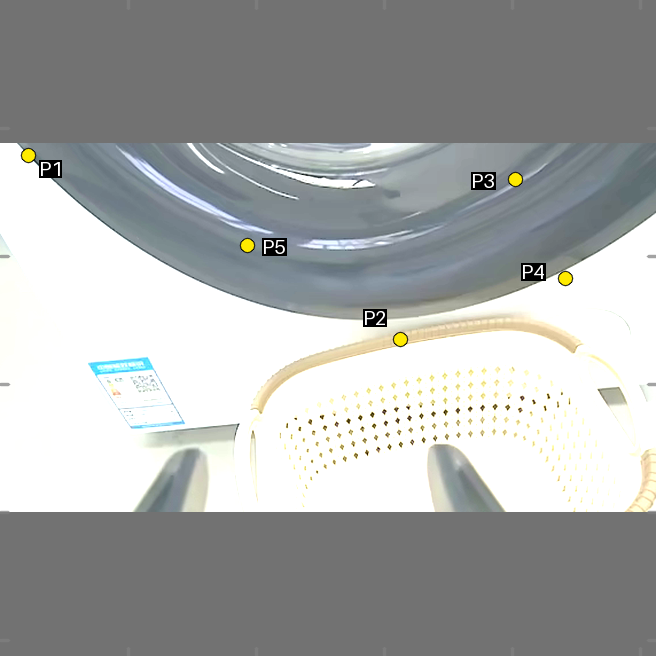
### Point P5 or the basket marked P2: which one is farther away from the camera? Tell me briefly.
The basket marked P2.

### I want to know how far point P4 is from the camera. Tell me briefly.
18.5 inches, roughly.

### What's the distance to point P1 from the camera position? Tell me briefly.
Somewhere near 16.1 inches.

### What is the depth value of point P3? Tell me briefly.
I'd estimate 14.6 inches.

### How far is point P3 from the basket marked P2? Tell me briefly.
Best guess: 6.5 inches.

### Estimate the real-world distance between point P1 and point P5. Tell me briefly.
About 6.7 inches apart.

